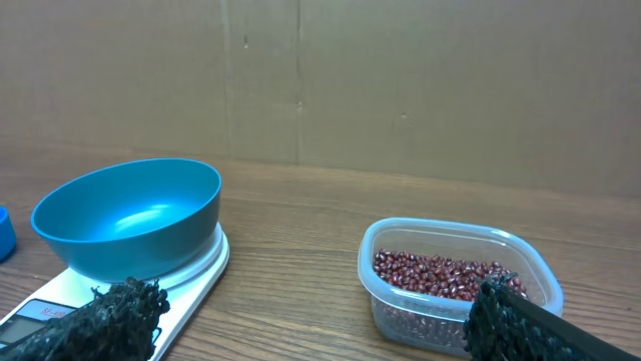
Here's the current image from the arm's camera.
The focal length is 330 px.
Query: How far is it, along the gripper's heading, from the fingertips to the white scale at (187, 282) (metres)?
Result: Approx. 0.173 m.
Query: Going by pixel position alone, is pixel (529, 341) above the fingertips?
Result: No.
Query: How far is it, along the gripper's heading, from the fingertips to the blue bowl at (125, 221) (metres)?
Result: Approx. 0.248 m.
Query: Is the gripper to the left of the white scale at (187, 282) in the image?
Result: No.
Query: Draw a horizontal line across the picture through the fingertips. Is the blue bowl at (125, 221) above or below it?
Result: In the picture, the blue bowl at (125, 221) is above the fingertips.
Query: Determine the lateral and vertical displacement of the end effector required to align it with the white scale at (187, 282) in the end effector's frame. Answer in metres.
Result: Shift 0.128 m to the left and 0.153 m down.
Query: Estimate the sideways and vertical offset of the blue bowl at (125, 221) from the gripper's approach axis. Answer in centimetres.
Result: To line the gripper up with the blue bowl at (125, 221) in its own frame, it should move 22.5 cm to the left and 13.0 cm down.
